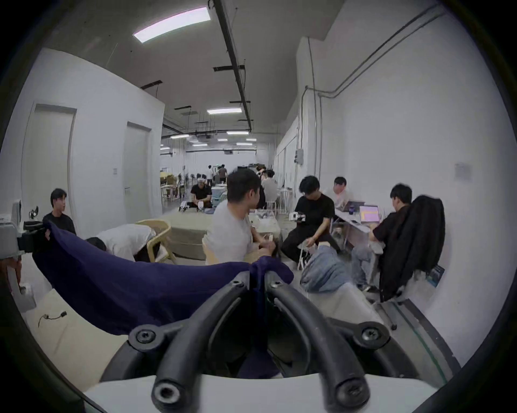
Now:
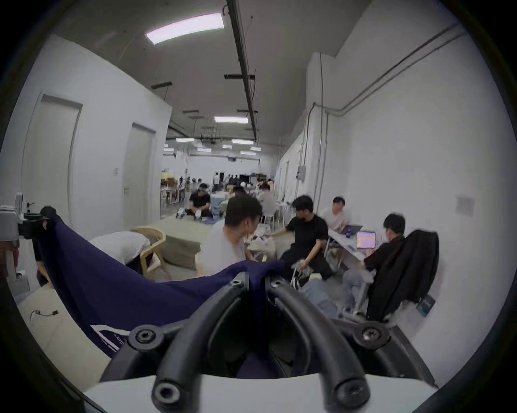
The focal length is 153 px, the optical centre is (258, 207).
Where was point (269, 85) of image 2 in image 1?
[259, 74]
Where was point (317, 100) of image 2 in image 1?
[309, 84]
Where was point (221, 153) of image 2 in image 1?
[217, 146]
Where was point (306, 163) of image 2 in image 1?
[303, 146]
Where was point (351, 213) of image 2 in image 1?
[351, 191]
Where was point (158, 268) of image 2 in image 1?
[166, 258]
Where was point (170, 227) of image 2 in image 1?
[174, 219]
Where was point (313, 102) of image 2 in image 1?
[305, 86]
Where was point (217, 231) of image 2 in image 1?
[222, 210]
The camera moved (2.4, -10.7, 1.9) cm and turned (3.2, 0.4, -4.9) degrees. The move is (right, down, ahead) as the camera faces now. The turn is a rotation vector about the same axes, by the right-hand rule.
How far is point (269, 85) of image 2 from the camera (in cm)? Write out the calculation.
Same point in image 1: (259, 74)
Lens distortion: too large to triangulate
Depth by eye: about 445.7 cm
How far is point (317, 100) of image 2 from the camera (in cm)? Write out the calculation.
Same point in image 1: (309, 84)
Lens distortion: too large to triangulate
Depth by eye: about 290.4 cm
